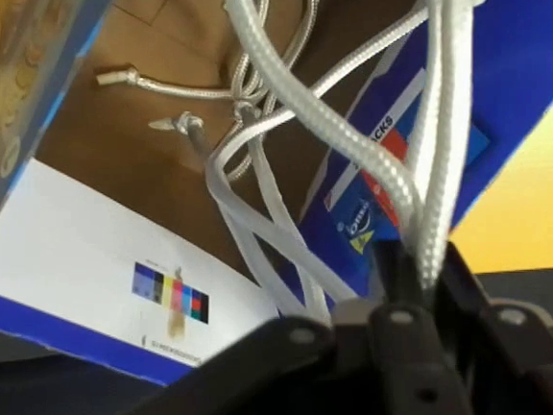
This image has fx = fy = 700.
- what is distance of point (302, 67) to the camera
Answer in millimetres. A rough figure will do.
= 443
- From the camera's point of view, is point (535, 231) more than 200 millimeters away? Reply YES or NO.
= YES
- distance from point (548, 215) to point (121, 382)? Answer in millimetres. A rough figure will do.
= 403
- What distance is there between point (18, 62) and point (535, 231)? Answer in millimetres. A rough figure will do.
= 467
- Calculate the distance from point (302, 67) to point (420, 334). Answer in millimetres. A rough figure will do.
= 340
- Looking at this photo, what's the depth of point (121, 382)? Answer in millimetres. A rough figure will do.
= 641
